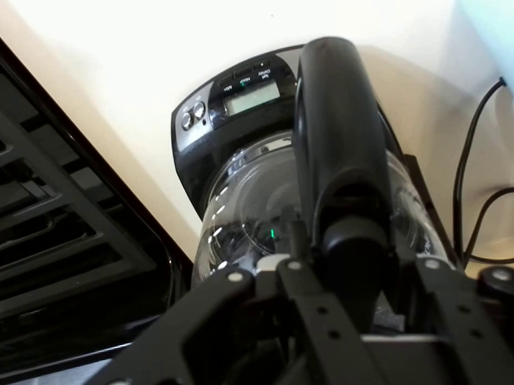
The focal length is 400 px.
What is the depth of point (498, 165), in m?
0.341
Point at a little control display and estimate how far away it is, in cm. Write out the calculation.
Location: (241, 102)
Opposite edges: (226, 108), (277, 88)
Apparent span = √((277 - 226)² + (108 - 88)²) = 55 px
True span ≈ 3.5 cm
Distance = focal length · true span / apparent span = 400 · 3.5 / 55 = 25.5 cm
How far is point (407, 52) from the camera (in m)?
0.282
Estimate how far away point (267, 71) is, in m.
0.262
